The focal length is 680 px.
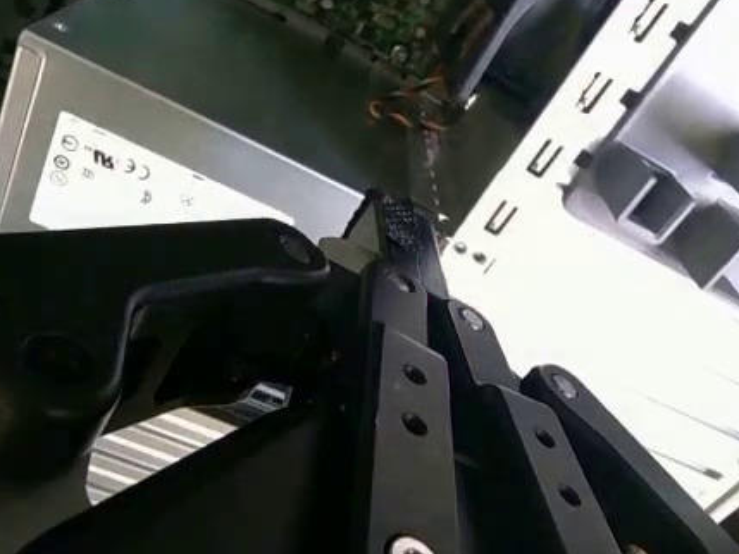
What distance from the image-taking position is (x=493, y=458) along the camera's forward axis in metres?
0.092

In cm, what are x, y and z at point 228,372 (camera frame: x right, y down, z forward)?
(-2.1, 1.4, 10.3)

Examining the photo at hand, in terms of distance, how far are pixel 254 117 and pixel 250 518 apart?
0.174 m

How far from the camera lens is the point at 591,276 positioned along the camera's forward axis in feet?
1.373

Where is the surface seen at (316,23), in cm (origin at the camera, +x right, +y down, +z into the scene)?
(-2.6, -12.3, 32.7)

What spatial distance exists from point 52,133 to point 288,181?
2.89 inches

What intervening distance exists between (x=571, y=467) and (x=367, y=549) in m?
0.037

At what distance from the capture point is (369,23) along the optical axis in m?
0.326

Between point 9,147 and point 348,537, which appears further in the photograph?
point 9,147

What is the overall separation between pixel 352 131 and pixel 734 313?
12.15 inches

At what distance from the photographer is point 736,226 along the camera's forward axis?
0.365 m

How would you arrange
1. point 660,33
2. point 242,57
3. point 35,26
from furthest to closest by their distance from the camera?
point 242,57, point 35,26, point 660,33

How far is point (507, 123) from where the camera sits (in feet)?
0.703

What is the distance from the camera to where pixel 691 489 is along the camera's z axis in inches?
20.72

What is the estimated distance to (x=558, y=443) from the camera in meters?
0.093

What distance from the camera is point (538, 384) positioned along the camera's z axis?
0.367ft

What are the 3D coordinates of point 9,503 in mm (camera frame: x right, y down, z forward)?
(-34, 22, 65)

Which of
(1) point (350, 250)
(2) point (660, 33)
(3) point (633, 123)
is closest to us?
(1) point (350, 250)

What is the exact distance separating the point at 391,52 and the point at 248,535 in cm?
30.1

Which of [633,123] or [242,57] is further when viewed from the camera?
[633,123]

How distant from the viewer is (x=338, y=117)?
263mm

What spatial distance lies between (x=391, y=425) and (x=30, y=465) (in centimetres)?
3.8

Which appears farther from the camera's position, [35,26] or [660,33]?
[35,26]
